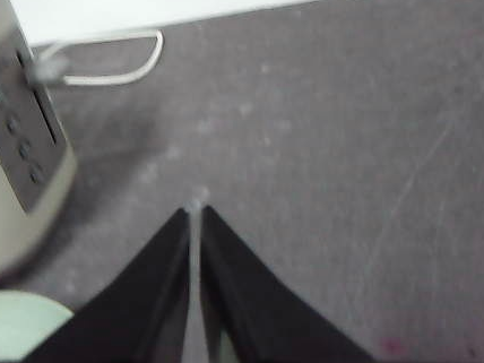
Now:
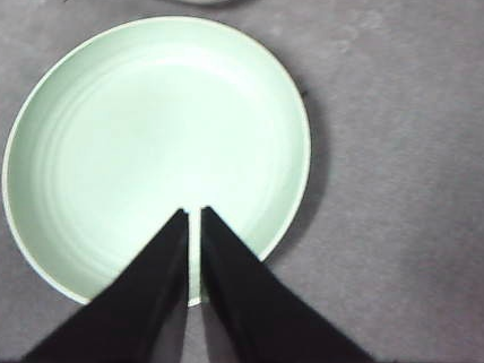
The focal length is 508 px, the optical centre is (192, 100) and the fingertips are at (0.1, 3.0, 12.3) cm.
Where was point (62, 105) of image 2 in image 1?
out of view
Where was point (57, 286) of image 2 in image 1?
out of view
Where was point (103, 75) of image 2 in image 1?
out of view
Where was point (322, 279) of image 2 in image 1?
out of view
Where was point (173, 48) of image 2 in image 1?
out of view
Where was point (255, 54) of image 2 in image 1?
[51, 315]
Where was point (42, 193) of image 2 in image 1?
out of view
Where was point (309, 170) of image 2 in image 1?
out of view
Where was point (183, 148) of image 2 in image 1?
out of view
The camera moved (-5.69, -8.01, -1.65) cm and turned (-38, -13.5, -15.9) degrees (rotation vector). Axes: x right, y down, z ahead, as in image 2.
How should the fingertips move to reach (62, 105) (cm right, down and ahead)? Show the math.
Match in image 1: out of view, so can't triangulate
Estimated depth ≈ 36.4 cm
Right of the camera = (x - centre x) × depth / focal length = (62 - 192) × 36.4 / 508 = -9.3 cm
Down from the camera = (y - centre y) × depth / focal length = (105 - 100) × 36.4 / 508 = 0.4 cm
Offset = (right, down, depth) - fingertips = (-9.3, 0.4, 36.4) - (0.1, 3.0, 12.3) = (-9.4, -2.6, 24.1) cm
Would closing now pinch that exact spot? no
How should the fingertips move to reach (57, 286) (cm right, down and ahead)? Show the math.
Match in image 1: out of view, so can't triangulate
Estimated depth ≈ 29.7 cm
Right of the camera = (x - centre x) × depth / focal length = (57 - 192) × 29.7 / 508 = -7.9 cm
Down from the camera = (y - centre y) × depth / focal length = (286 - 100) × 29.7 / 508 = 10.9 cm
Offset = (right, down, depth) - fingertips = (-7.9, 10.9, 29.7) - (0.1, 3.0, 12.3) = (-8.0, 7.9, 17.4) cm
Would closing now pinch that exact spot? no
